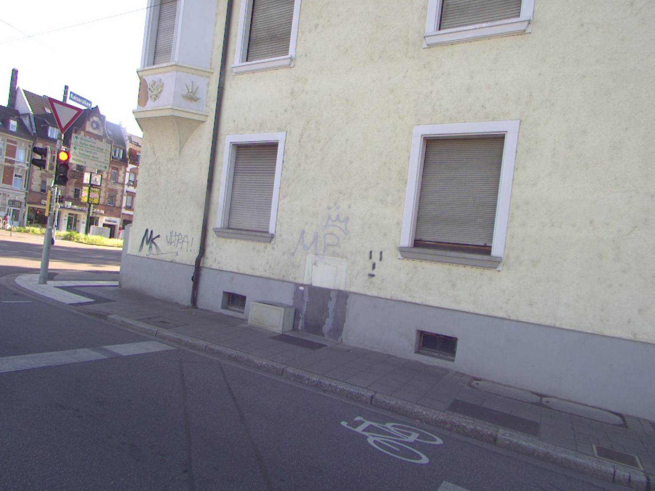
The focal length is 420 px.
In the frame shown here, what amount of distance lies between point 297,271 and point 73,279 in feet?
23.7

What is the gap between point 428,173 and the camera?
6.99m

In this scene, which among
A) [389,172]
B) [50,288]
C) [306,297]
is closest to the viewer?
[389,172]

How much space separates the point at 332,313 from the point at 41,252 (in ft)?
57.5

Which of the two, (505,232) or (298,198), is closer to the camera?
(505,232)

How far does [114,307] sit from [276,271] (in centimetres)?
324

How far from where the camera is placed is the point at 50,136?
194ft

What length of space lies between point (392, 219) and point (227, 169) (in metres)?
3.78

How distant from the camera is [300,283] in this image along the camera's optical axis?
306 inches

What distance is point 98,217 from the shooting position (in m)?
60.4

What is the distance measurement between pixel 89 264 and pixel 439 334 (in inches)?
609

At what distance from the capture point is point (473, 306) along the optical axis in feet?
21.0

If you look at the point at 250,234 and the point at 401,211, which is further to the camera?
the point at 250,234

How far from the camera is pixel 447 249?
679cm

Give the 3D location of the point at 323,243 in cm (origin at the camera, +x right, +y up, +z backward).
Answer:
(-8, 4, -760)

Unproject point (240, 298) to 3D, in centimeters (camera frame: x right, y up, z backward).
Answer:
(-178, -104, -851)

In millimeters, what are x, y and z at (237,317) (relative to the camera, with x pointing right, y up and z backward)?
(-1790, -1384, -8264)

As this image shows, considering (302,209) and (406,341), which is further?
(302,209)

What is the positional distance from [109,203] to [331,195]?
65.2 meters

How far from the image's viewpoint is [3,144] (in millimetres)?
49568

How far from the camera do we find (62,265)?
14902 millimetres

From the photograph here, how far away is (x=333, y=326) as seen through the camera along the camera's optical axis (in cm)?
731

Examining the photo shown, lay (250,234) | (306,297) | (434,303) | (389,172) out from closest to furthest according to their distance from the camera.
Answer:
(434,303), (389,172), (306,297), (250,234)
